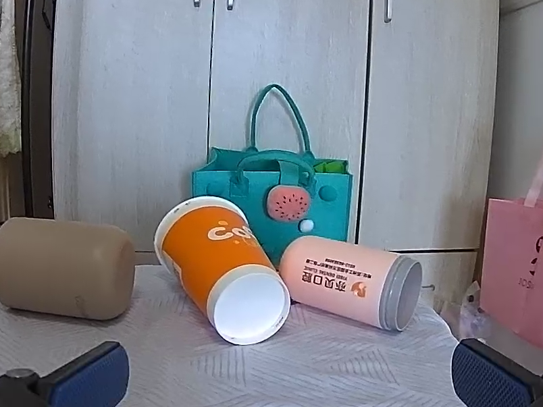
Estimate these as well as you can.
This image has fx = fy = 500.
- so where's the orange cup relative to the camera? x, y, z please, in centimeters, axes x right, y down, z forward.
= (-6.4, 0.9, 38.9)
